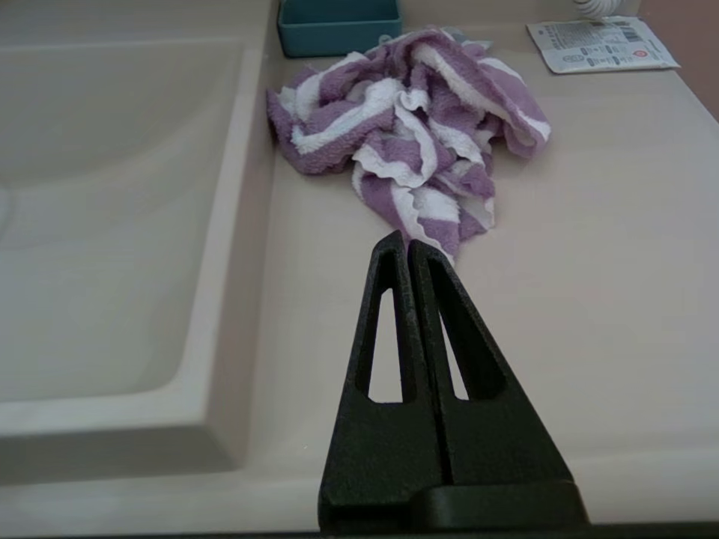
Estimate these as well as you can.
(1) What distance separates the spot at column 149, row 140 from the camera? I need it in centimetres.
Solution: 43.5cm
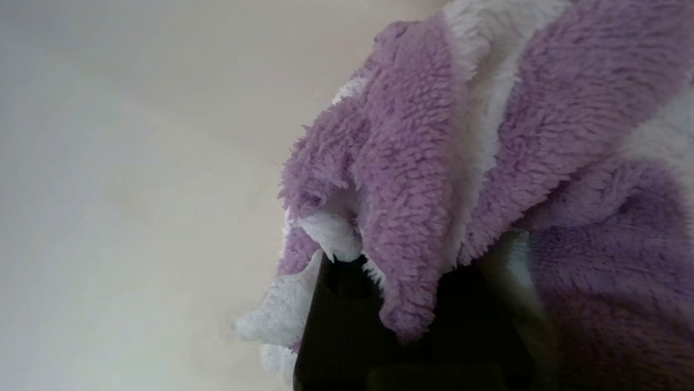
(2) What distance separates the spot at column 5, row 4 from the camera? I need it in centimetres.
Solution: 12.8cm
